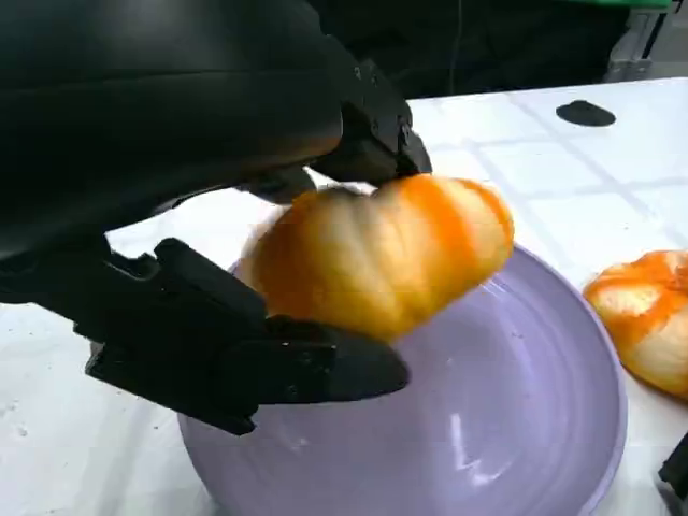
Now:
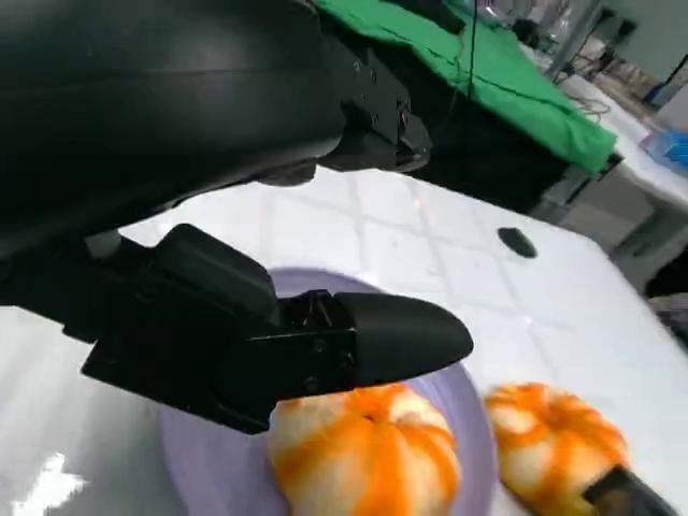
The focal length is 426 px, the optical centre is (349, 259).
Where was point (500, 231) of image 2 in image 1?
[559, 110]
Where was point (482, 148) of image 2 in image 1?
[513, 41]
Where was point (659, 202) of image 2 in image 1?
out of view
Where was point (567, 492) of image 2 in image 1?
out of view
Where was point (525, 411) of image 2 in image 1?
[642, 285]
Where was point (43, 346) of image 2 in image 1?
[76, 379]
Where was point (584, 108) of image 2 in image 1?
out of view
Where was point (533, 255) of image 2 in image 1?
[610, 120]
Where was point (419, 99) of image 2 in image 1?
[422, 20]
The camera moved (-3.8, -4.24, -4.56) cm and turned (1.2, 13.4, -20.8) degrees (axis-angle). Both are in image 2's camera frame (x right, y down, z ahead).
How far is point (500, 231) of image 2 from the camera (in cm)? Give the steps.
Same point in image 1: (559, 110)
Lens distortion: small
With the camera's turn undone = (559, 110) rotated by (-1.2, -13.4, 20.8) degrees = (480, 192)
Disparity in y = 192 − 231 = -39 px
Pixels from centre = 192 − 259 = -67 px
Depth = (focal length × move down − pixels from centre × move ahead) ÷ disparity = (426 × (-4.24) − (-67) × (-4.56)) ÷ (-39) = (-1806.24 − 305.52) ÷ (-39) = -2111.76 ÷ (-39) = 54.1 cm
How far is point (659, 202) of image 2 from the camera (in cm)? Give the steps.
Same point in image 1: out of view, so can't triangulate
Depth by eye ≈ 90.6 cm
